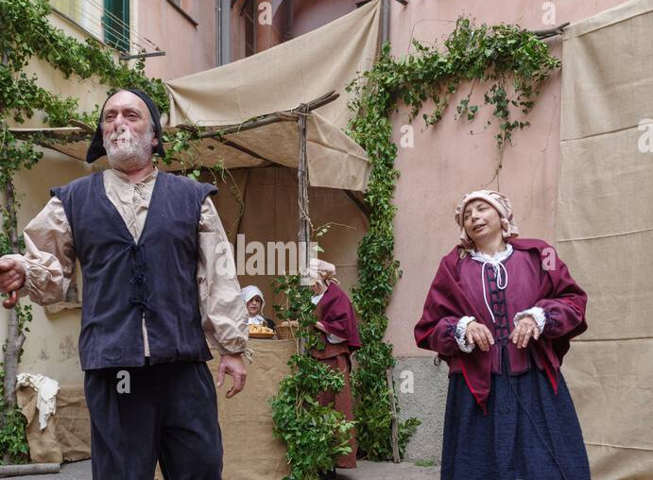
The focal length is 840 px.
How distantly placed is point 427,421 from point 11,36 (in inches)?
205

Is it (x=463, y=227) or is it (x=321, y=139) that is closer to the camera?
(x=463, y=227)

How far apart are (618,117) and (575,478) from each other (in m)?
3.84

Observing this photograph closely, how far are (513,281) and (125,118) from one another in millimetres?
1826

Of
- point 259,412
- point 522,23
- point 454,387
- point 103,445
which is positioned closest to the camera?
point 103,445

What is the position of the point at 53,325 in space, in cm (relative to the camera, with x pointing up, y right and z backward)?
(-84, -270, -807)

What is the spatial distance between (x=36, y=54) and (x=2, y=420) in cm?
344

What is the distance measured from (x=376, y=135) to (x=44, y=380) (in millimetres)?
3941

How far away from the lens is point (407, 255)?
27.3 feet

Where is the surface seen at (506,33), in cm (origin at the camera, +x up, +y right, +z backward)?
(175, 153, -745)

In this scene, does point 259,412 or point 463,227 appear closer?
point 463,227

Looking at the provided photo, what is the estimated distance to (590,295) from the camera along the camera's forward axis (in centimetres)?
659

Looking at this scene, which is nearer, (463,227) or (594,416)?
(463,227)

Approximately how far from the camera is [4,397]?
7.16 meters

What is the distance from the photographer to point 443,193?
26.5ft

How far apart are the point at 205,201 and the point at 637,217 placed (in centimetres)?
402

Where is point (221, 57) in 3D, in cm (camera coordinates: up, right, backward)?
(285, -165, -1327)

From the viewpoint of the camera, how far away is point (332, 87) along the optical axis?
8573 millimetres

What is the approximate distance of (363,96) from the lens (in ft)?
28.2

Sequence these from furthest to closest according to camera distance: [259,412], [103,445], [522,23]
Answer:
[522,23] → [259,412] → [103,445]

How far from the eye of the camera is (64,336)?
27.0 ft

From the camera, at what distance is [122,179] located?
3.45 metres

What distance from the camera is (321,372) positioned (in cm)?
641
